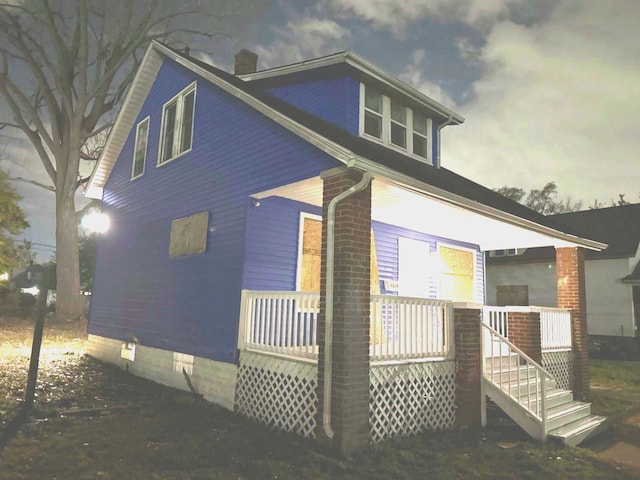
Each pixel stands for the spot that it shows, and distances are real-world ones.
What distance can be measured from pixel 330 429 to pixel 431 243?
294 inches

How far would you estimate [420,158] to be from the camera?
1143 centimetres

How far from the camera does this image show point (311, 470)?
5.19 metres

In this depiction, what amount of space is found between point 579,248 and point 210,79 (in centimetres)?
970

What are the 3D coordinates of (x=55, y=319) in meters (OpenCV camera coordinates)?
(-11.57, 3.48, 19.70)

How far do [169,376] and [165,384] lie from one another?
24 cm

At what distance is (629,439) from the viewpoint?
726 centimetres

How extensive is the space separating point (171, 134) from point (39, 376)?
631cm

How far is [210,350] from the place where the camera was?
838 centimetres

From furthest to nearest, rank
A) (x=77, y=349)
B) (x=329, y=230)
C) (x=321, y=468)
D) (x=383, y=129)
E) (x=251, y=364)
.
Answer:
(x=77, y=349), (x=383, y=129), (x=251, y=364), (x=329, y=230), (x=321, y=468)

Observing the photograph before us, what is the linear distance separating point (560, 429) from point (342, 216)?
492cm

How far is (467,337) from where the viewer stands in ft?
24.6

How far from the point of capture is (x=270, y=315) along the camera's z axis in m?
7.96

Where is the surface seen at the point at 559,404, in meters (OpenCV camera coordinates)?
(4.26, 2.92, 8.01)

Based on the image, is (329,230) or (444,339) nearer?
(329,230)

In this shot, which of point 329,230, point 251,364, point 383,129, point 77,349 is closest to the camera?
point 329,230

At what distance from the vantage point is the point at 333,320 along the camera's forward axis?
19.8ft

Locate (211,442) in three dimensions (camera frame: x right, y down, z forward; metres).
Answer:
(-1.45, 2.70, 6.01)

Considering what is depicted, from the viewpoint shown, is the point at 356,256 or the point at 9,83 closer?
the point at 356,256

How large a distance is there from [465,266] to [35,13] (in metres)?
22.1

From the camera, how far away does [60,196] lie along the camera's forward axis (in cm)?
2119

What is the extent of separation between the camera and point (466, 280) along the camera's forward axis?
13.3 m
